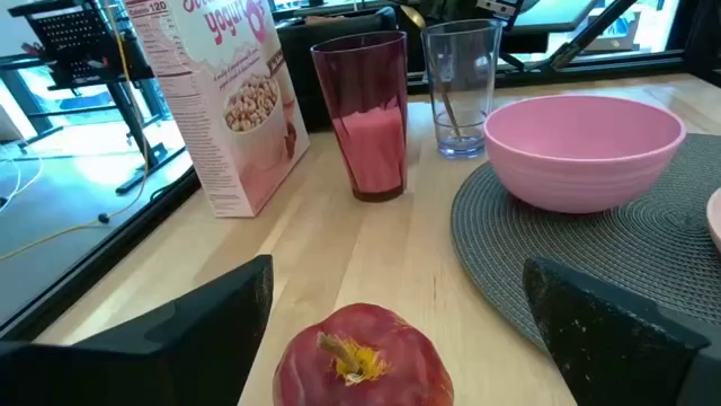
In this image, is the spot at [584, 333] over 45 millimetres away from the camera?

yes

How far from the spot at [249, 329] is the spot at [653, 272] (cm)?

~28.4 centimetres

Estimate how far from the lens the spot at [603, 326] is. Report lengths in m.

~0.075 metres

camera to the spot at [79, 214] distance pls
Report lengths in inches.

~92.4 inches

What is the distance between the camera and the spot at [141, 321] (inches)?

~2.5 inches

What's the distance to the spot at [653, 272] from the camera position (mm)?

~253 millimetres

